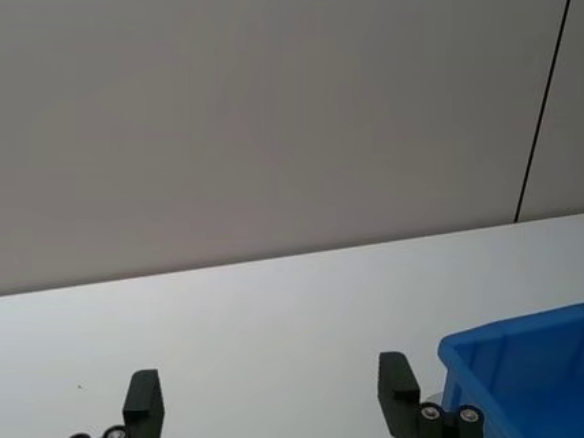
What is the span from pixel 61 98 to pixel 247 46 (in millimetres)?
168

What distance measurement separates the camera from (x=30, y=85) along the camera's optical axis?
432mm

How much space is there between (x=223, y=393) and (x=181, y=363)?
0.05m

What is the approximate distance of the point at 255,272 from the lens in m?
0.55

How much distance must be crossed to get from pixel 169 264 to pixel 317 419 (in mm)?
234

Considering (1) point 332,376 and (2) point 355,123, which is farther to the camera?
(2) point 355,123

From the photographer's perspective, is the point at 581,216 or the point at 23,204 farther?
the point at 581,216

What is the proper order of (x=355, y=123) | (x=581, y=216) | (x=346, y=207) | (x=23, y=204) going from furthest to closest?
(x=581, y=216) > (x=346, y=207) > (x=355, y=123) > (x=23, y=204)

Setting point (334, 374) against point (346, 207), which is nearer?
point (334, 374)

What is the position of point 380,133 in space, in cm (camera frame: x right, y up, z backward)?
(9.0, 8.7, -55.5)

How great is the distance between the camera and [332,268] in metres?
0.56

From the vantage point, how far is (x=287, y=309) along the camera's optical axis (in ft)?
1.68

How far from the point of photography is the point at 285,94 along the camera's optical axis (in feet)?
1.65

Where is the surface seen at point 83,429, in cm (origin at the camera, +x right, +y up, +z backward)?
(-15.3, -15.5, -38.8)

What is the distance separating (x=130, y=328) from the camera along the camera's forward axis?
475 millimetres

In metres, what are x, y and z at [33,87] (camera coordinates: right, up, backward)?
(-0.219, 0.111, -0.434)

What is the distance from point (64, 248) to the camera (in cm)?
51.6

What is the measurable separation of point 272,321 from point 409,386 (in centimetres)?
33.2

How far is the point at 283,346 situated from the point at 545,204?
0.39 metres

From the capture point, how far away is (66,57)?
43.0 cm

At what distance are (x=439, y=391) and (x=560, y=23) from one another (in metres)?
0.38

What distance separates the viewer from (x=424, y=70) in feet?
1.75

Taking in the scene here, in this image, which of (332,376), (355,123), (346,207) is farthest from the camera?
(346,207)
